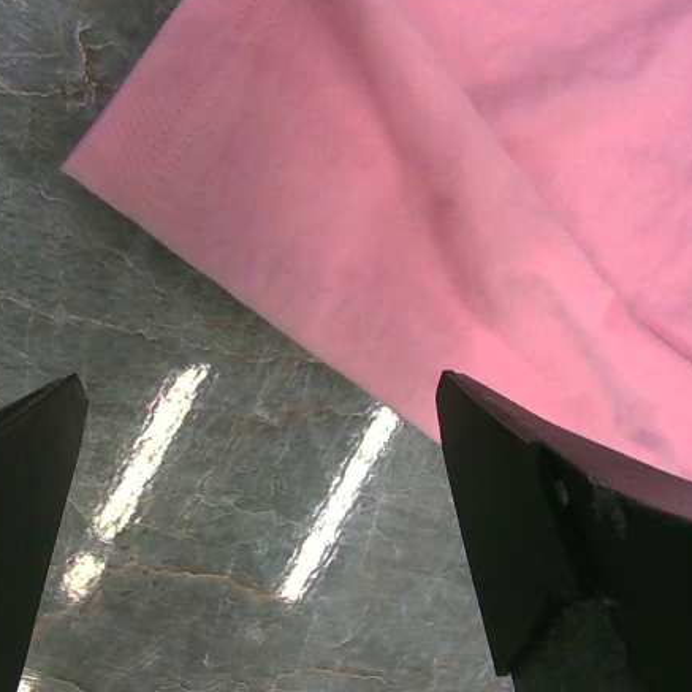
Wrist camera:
(1) Measure how far the pink fabric at column 469, row 152 is from the gripper's fingertips. In mm, please. Digits only.
Solution: 97
